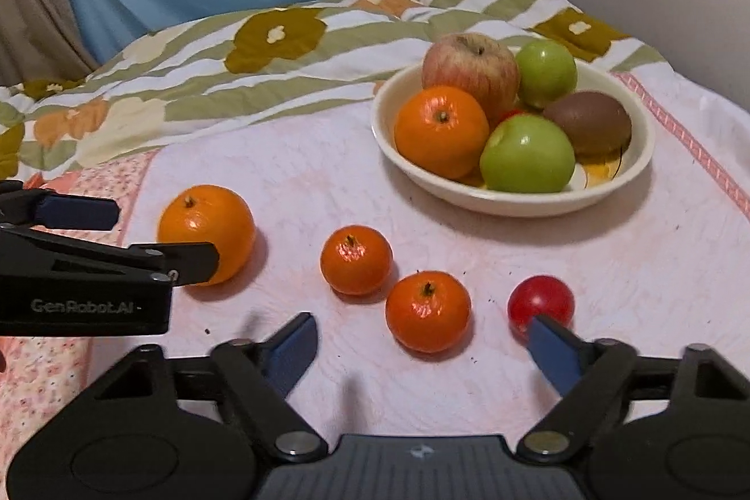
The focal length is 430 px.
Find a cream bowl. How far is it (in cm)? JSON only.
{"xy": [403, 83], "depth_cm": 31.9}
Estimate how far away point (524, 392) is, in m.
0.177
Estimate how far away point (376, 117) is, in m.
0.279
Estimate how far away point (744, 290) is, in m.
0.197
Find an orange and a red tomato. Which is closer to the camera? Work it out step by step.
Orange: pixel (441, 127), depth ≈ 24.0 cm
Red tomato: pixel (542, 294), depth ≈ 18.5 cm
Compare the depths: 18.5 < 24.0
Answer: red tomato
